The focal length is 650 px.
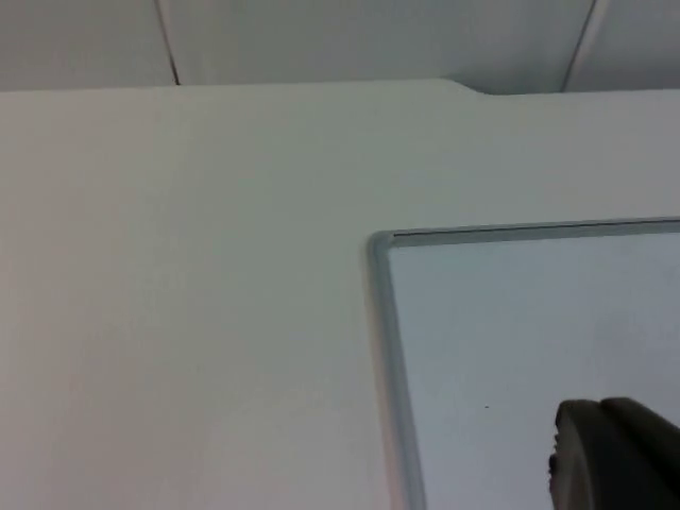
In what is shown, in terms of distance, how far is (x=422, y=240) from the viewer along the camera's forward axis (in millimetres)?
540

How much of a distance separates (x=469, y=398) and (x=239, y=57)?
0.39 meters

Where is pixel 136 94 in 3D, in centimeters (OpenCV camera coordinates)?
(-20.1, -16.7, 63.5)

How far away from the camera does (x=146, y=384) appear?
459mm

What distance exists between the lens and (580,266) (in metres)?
0.53

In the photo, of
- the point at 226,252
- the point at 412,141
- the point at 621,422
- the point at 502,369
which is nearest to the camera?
the point at 621,422

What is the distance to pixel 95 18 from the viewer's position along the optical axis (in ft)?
1.92

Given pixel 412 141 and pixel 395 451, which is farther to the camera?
pixel 412 141

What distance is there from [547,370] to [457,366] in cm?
6.5

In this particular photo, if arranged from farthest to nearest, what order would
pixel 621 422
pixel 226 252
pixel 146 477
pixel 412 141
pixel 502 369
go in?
1. pixel 412 141
2. pixel 226 252
3. pixel 502 369
4. pixel 146 477
5. pixel 621 422

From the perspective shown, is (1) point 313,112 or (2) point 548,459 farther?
(1) point 313,112

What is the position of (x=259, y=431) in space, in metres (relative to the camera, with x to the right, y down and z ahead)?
(-0.057, 0.112, 0.442)

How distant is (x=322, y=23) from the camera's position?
612mm

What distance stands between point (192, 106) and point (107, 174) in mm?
111

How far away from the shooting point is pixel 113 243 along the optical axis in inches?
20.80

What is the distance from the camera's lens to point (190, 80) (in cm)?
64.9

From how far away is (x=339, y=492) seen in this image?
0.42 meters

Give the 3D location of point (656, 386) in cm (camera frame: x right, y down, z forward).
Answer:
(22.3, 8.5, 47.0)

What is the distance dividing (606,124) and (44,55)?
21.06 inches

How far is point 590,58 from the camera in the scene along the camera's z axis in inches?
26.71

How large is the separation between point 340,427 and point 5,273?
0.936 feet

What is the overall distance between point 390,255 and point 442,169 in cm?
11.3

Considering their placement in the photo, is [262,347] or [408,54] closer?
[262,347]
